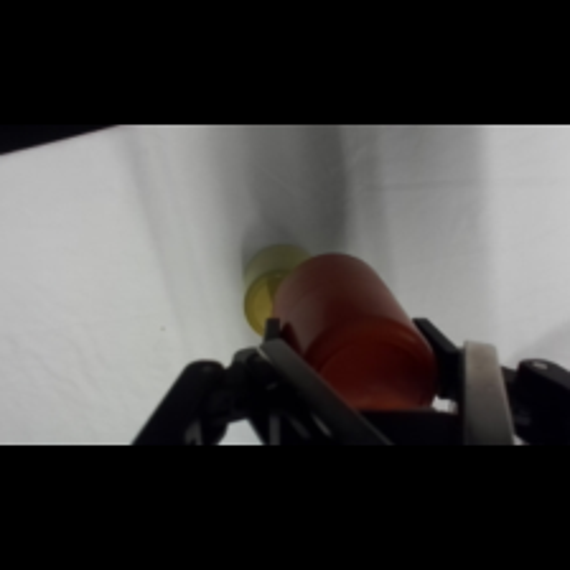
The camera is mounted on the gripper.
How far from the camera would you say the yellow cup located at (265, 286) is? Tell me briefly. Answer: The camera is separated from the yellow cup located at (265, 286) by 9 in.
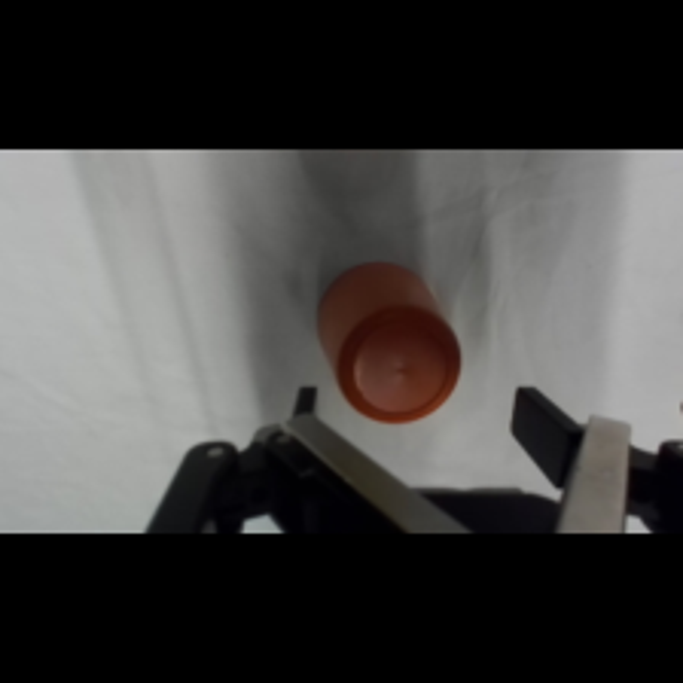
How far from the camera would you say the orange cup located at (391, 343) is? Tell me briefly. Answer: The camera is separated from the orange cup located at (391, 343) by 6 in.
